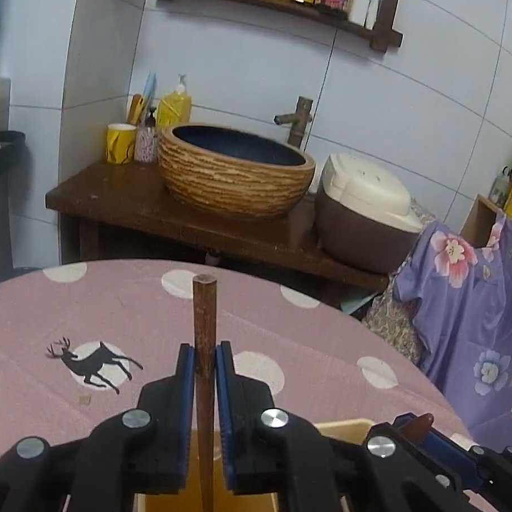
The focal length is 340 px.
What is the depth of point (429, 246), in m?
0.685
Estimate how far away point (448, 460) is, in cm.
10.4
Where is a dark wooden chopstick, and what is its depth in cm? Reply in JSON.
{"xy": [205, 313], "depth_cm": 11.9}
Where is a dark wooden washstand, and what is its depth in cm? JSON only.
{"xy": [114, 193], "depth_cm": 76.9}
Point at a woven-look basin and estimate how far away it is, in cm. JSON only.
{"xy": [237, 174], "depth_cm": 66.3}
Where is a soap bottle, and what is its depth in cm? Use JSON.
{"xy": [173, 107], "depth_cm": 95.0}
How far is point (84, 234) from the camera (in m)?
0.778
